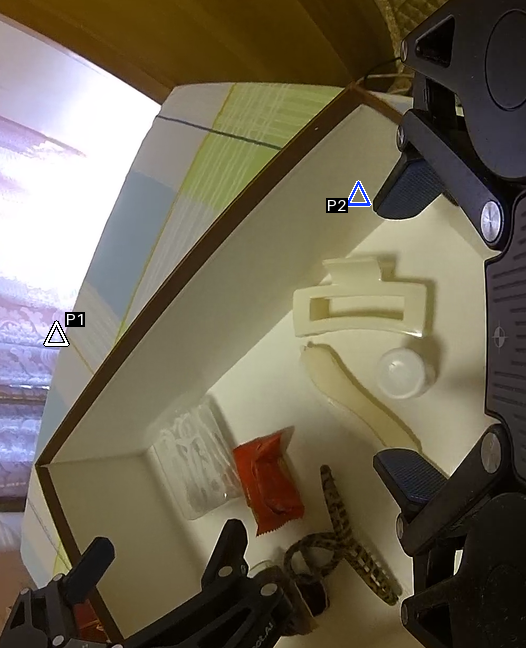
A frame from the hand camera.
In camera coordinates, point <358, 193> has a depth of 0.210 metres.
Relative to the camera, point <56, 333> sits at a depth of 1.300 metres.
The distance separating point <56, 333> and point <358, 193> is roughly 1.361 metres.
